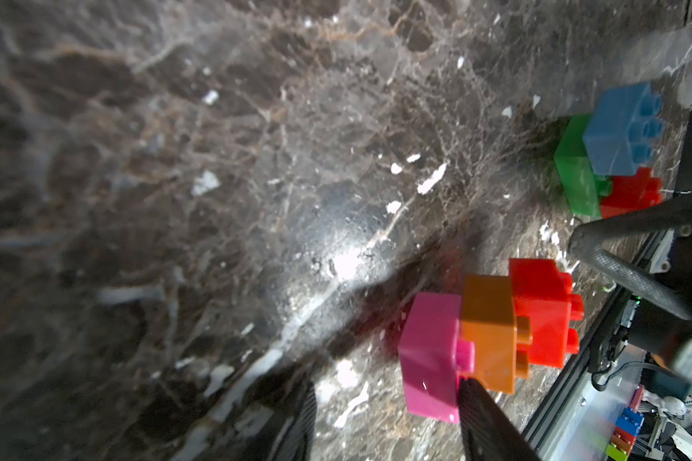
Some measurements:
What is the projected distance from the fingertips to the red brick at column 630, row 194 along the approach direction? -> 0.109 metres
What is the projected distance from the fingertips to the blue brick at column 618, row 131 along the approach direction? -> 0.083 metres
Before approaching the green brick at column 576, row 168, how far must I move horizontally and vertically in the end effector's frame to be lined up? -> Right: 0.122 metres / up: 0.046 metres
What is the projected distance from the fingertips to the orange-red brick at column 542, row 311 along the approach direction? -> 0.020 metres
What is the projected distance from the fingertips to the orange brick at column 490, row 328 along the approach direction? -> 0.010 metres
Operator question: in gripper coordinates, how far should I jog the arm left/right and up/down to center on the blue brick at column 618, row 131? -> Right: 0.120 metres / up: 0.070 metres
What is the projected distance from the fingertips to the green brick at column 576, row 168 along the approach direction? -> 0.109 metres
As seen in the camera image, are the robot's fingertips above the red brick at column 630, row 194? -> No
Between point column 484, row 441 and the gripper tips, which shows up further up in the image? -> The gripper tips
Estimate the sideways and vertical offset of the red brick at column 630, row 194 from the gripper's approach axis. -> Right: 0.164 metres / up: 0.030 metres
